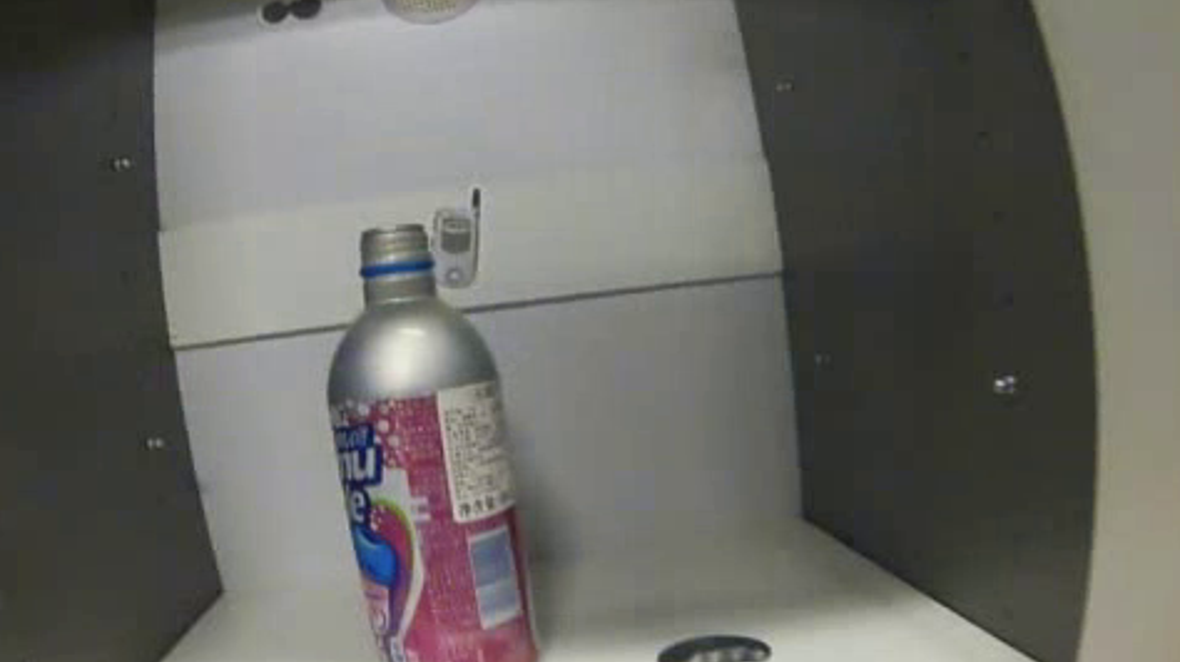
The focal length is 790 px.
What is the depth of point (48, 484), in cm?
25.8
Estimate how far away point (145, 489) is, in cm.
34.8
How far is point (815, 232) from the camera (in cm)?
37.6
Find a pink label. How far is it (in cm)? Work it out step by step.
Location: (434, 496)
Endpoints: (357, 561), (517, 538)
Span in the image = sqrt((517 - 357)^2 + (561 - 538)^2) = 162 px
True span ≈ 5.7 cm
Distance = focal length * true span / span in the image = 790 * 5.7 / 162 = 27.8 cm
